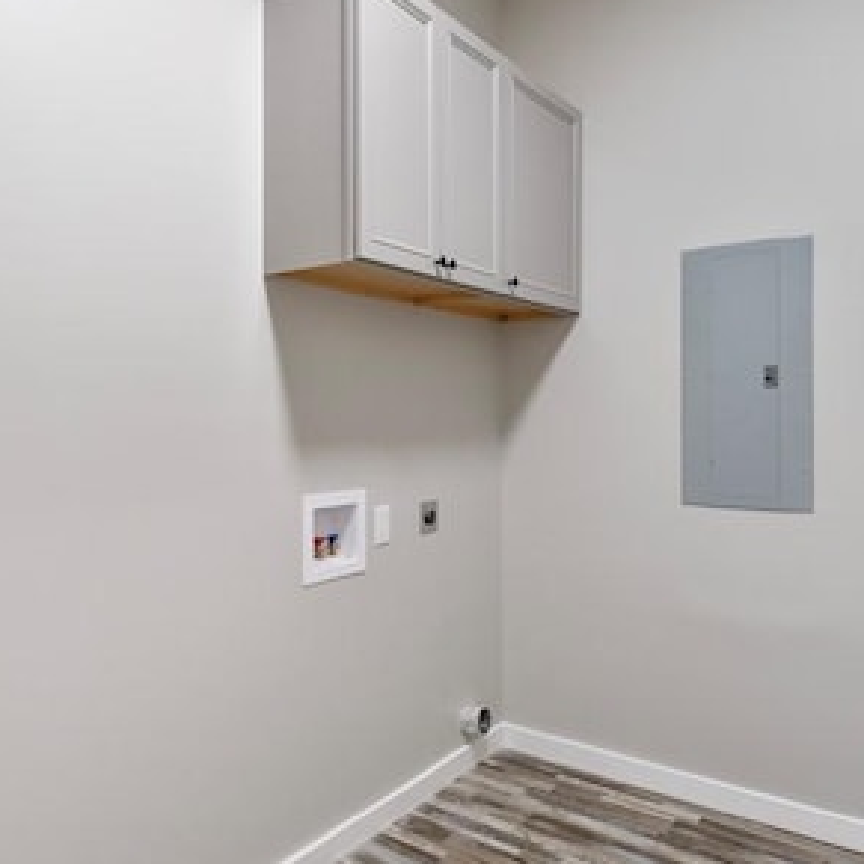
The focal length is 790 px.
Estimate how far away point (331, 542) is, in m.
2.277
